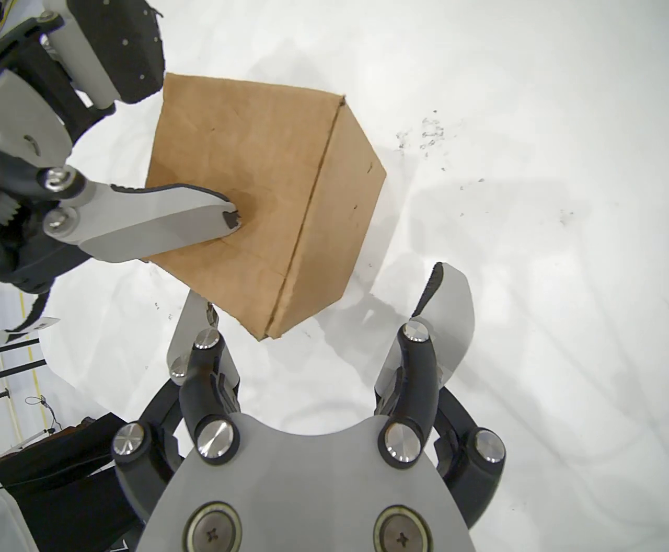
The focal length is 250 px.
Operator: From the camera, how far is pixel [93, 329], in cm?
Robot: 29.4 cm
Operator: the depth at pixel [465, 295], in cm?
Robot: 8.4 cm
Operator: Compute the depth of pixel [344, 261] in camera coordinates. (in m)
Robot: 0.130 m
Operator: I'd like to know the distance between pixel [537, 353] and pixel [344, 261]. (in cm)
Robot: 10.9 cm
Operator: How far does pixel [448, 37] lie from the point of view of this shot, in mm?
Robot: 123 mm
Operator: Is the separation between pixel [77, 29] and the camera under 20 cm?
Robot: yes
